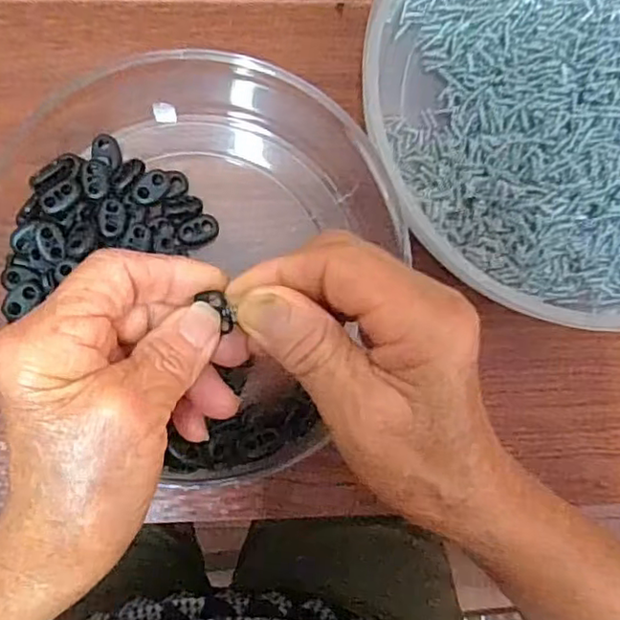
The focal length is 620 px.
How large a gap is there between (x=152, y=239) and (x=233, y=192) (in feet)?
0.195

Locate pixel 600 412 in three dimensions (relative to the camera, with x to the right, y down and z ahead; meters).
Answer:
(0.158, 0.060, 0.363)

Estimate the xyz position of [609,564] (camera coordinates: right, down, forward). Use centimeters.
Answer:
(11.3, 10.0, 24.6)

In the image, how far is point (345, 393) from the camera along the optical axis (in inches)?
7.83

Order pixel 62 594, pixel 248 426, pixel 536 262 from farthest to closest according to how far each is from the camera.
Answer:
pixel 536 262 → pixel 248 426 → pixel 62 594

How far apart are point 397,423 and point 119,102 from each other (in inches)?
9.37

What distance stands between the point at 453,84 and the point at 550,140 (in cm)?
5.9

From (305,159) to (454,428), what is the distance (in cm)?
20.2

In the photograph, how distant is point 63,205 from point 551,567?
26.6cm

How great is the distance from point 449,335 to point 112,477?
0.112m

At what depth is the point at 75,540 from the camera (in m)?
0.178

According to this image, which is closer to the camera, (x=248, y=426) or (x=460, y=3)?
(x=248, y=426)

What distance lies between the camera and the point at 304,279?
0.213 meters

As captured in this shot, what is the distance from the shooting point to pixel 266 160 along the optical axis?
1.156 ft

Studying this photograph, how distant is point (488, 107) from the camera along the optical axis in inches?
13.41

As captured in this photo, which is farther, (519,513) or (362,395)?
(519,513)

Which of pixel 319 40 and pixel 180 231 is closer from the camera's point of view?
pixel 180 231

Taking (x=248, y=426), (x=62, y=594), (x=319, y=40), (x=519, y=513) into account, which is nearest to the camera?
(x=62, y=594)

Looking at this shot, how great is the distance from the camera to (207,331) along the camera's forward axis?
0.728 feet

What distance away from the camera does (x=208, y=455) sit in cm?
28.6

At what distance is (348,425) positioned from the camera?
19.8 cm

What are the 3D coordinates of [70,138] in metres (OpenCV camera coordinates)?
(-0.130, -0.090, 0.327)

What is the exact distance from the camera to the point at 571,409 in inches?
14.19
